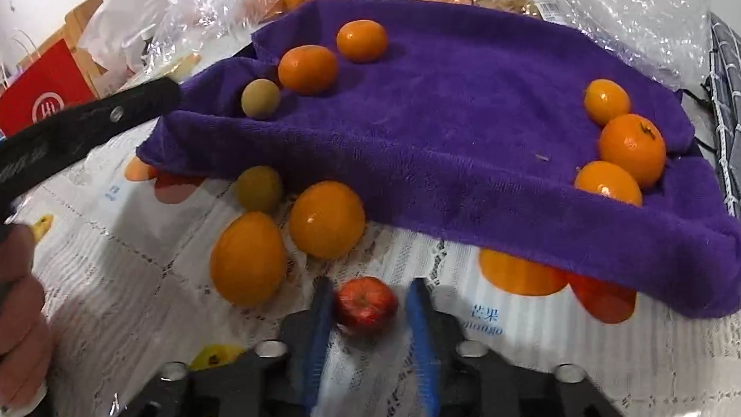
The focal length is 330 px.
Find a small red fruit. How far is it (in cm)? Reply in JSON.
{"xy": [366, 306], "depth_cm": 10.8}
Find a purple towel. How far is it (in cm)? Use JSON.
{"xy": [471, 119], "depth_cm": 18.7}
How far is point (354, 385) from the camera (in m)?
0.107
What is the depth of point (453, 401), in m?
0.065
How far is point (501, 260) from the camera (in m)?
0.134
